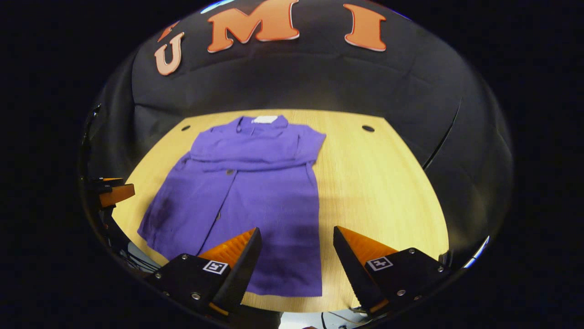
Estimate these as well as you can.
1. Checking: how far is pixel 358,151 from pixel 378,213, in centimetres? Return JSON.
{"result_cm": 22.5}
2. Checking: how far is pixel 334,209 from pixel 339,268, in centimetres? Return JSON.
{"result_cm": 13.2}
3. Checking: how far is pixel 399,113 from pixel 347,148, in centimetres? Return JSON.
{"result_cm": 44.1}
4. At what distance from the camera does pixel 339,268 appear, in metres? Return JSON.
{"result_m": 0.179}
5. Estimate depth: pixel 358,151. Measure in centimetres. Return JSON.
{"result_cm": 40.6}
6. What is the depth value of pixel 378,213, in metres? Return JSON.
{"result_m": 0.252}
